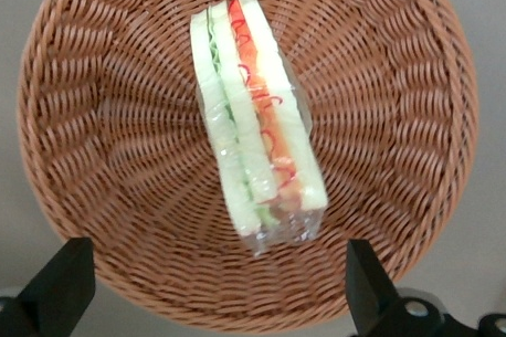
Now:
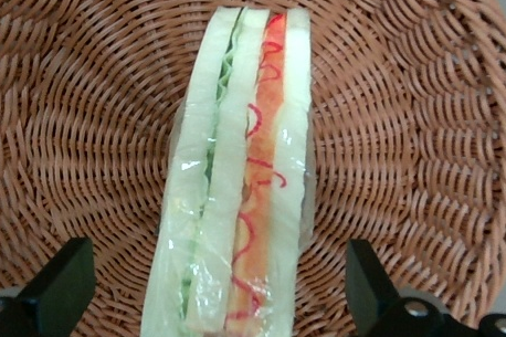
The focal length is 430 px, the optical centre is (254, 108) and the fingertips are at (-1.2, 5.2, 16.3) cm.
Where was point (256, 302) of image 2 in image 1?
[292, 173]
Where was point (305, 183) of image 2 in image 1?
[294, 94]
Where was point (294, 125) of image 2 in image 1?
[271, 62]
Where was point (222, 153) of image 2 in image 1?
[234, 102]
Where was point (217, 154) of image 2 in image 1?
[231, 104]
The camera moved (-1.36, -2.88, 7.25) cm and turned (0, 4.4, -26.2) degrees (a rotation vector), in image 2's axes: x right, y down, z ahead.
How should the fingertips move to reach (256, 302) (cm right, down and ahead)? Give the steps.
In image 1: (292, 173)
Lens distortion: small
Corrected for the turn = (292, 173) rotated by (0, -4.4, 26.2) degrees = (227, 176)
Parallax in y = 176 - 302 = -126 px
Pixels from centre = 176 - 108 = 68 px
Depth = (focal length * move down - pixels from centre * move ahead) / parallax = (430 * (-2.88) - 68 * 7.25) / (-126) = (-1238.4 - 493) / (-126) = -1731.4 / (-126) = 13.7 cm
Right of the camera = (x - centre x) * depth / focal length = (256 - 254) * 13.7 / 430 = 0.1 cm
Down from the camera = (y - centre y) * depth / focal length = (302 - 108) * 13.7 / 430 = 6.2 cm
Offset = (right, down, depth) - fingertips = (0.1, 6.2, 13.7) - (-1.2, 5.2, 16.3) = (1.3, 1.0, -2.6) cm
Between the fingers? maybe
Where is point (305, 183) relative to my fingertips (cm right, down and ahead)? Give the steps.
In image 1: (294, 94)
Lens distortion: small
Corrected for the turn = (294, 94) rotated by (0, -4.4, 26.2) degrees = (264, 106)
Parallax in y = 106 - 183 = -77 px
Pixels from centre = 106 - 108 = -2 px
Depth = (focal length * move down - pixels from centre * move ahead) / parallax = (430 * (-2.88) - (-2) * 7.25) / (-77) = (-1238.4 - (-14.5)) / (-77) = -1223.9 / (-77) = 15.9 cm
Right of the camera = (x - centre x) * depth / focal length = (305 - 254) * 15.9 / 430 = 1.9 cm
Down from the camera = (y - centre y) * depth / focal length = (183 - 108) * 15.9 / 430 = 2.8 cm
Offset = (right, down, depth) - fingertips = (1.9, 2.8, 15.9) - (-1.2, 5.2, 16.3) = (3.1, -2.4, -0.4) cm
Between the fingers? no
